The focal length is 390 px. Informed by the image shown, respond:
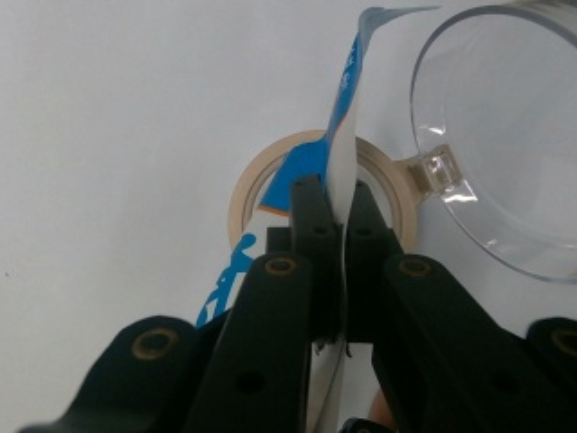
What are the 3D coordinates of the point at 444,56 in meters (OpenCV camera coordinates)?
(0.047, -0.048, 0.115)

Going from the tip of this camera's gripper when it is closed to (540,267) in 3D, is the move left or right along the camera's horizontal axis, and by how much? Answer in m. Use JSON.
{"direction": "right", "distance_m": 0.063}

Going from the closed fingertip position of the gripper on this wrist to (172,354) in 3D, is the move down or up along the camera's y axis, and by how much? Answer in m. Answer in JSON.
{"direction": "down", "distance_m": 0.019}

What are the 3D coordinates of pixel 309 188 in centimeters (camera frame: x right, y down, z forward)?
(0.6, -0.8, 11.5)

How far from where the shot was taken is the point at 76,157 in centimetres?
26.3

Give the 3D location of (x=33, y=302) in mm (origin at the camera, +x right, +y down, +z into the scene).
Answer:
(-172, 58, 267)

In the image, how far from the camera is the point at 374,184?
0.165 meters

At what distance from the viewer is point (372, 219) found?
0.094 m

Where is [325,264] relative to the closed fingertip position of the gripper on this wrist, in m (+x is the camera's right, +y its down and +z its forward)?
(-0.005, 0.009, -0.024)

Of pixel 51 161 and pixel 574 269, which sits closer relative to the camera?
pixel 574 269

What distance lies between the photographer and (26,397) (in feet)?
0.882

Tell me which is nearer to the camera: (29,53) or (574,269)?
(574,269)

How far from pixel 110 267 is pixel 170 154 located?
0.281 feet

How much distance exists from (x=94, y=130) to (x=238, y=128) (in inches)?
3.78

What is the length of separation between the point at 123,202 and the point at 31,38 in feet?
0.408

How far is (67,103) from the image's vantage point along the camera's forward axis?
0.860 feet

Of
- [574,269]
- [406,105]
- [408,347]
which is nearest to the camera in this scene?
[408,347]

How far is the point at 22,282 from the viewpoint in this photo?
267mm

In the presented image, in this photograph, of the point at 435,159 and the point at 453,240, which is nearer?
the point at 435,159

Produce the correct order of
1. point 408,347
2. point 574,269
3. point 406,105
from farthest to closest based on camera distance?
1. point 406,105
2. point 574,269
3. point 408,347

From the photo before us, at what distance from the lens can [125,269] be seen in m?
0.263

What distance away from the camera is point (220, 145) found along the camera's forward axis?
25.8cm

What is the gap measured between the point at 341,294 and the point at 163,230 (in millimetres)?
198

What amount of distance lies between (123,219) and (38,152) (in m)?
0.072

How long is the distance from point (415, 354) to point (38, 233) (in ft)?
0.910

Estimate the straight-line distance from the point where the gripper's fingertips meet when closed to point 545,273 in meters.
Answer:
0.064

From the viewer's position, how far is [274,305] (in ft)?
0.220
